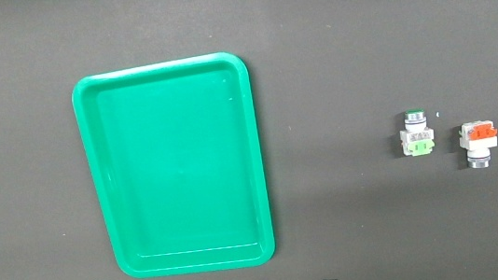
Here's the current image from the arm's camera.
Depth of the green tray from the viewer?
0.561 metres

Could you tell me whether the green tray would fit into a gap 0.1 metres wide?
nope

